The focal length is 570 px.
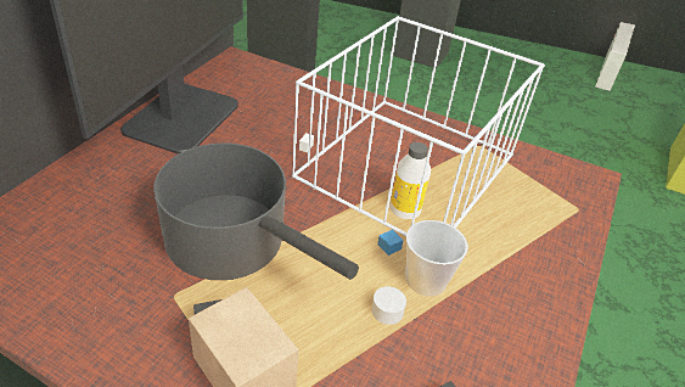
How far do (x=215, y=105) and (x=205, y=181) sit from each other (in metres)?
0.29

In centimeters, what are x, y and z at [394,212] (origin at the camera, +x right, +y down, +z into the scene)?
(9.0, 3.2, 100.3)

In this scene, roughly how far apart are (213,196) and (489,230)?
0.48 metres

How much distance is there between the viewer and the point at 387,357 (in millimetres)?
792

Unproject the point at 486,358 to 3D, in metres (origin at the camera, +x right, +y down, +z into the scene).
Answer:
(0.195, 0.225, 0.807)

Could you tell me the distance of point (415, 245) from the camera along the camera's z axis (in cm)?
88.8

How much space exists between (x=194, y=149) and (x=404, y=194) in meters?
0.36

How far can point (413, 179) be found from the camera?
94.1 centimetres

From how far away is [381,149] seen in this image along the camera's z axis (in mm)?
1148

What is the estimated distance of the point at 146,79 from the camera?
99.9 cm

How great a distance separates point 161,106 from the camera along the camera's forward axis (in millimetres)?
1130

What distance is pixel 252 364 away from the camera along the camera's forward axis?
0.66m

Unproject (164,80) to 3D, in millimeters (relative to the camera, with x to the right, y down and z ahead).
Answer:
(-349, -221, 1084)

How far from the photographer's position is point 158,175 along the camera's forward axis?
852 millimetres

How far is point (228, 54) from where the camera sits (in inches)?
54.77
